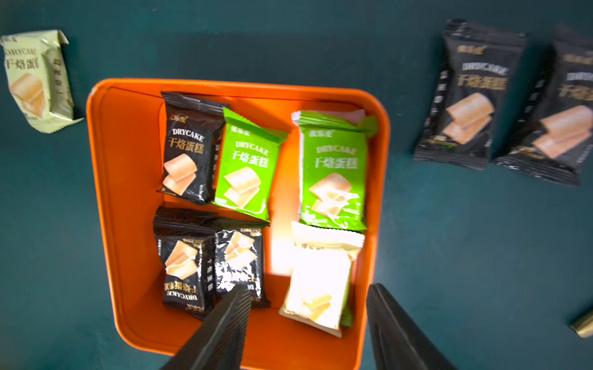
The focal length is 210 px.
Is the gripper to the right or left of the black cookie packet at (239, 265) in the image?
right
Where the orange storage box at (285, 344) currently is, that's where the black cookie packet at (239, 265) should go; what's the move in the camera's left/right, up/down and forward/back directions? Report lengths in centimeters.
right by 4.1 / down by 5.9 / back by 1.0
